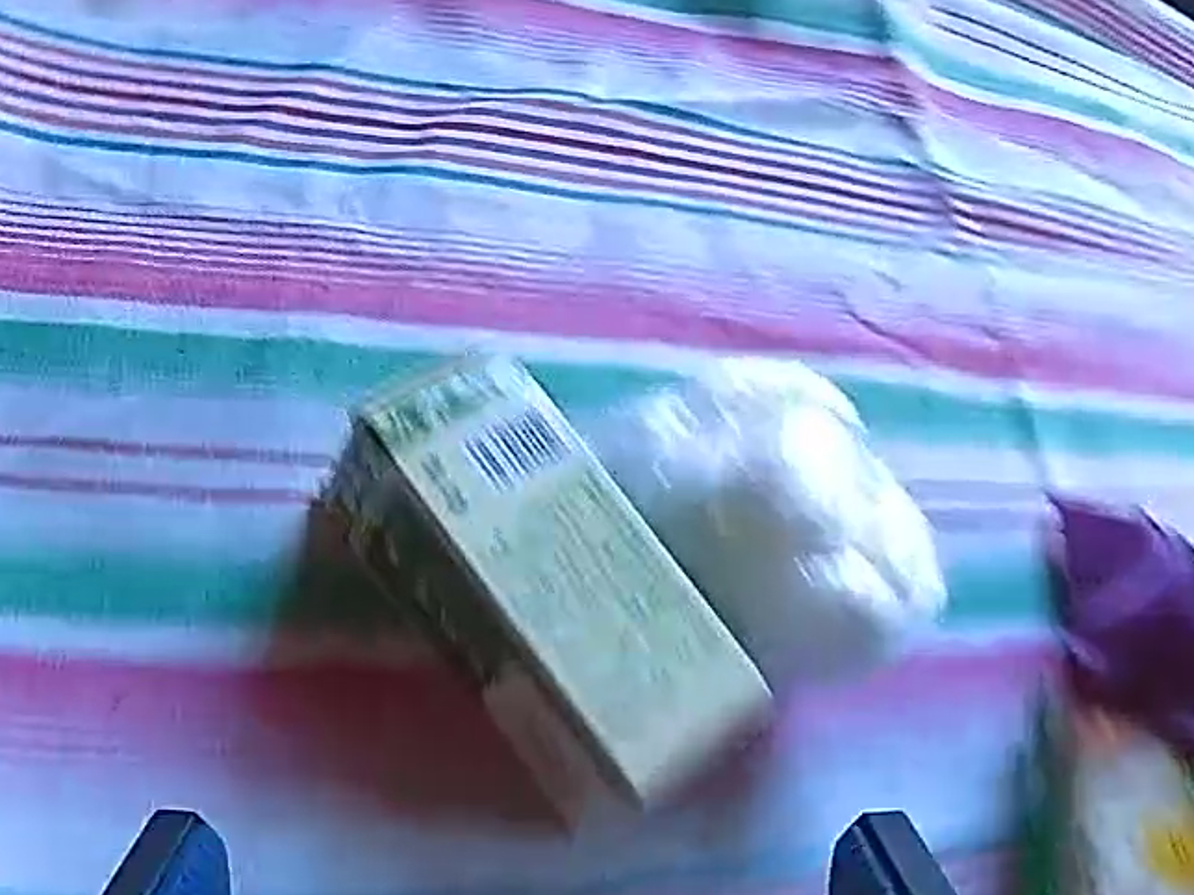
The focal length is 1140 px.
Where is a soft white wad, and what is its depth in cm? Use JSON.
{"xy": [798, 510], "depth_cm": 18.1}
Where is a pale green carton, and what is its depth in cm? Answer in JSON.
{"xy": [555, 584], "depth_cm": 16.6}
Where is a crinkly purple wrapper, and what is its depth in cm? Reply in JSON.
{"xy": [1146, 621], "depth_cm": 20.3}
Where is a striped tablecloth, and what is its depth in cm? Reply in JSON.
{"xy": [223, 193], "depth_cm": 21.7}
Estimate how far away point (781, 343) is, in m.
0.25
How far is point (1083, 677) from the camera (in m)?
0.20
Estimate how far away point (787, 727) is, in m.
0.20
